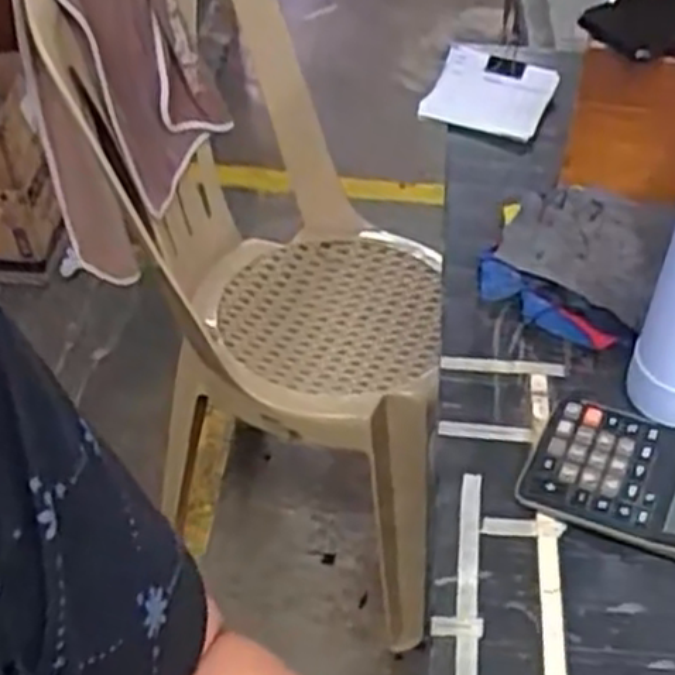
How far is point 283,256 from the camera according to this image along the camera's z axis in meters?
1.405

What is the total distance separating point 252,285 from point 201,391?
17.7cm

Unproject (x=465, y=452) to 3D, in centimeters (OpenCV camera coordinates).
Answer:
(8.9, 8.0, 67.4)

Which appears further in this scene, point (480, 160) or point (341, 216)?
point (341, 216)

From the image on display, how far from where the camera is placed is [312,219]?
4.813 ft

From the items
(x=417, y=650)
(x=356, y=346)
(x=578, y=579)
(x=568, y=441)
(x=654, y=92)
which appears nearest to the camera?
(x=578, y=579)

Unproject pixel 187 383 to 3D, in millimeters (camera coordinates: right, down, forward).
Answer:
(-188, 60, 1264)

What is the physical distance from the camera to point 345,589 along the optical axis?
1.512m

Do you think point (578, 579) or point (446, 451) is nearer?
point (578, 579)

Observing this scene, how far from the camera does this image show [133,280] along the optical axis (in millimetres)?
1360

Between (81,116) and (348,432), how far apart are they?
44.6 cm

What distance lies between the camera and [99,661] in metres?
0.324

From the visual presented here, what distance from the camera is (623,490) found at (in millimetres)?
623

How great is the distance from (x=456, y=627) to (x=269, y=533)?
1.070 metres

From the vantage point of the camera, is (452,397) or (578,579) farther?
(452,397)

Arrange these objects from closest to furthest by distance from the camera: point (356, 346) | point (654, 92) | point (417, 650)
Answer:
point (654, 92)
point (356, 346)
point (417, 650)

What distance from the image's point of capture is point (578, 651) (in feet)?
1.835

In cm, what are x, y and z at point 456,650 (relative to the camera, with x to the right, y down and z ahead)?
(7.0, 18.4, 56.2)

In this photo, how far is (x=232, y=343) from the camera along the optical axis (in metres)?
1.290

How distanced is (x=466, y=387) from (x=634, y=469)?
0.144 m

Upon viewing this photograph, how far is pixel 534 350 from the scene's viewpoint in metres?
0.751

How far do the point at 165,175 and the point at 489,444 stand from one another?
745 mm

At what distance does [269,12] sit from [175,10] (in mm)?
211
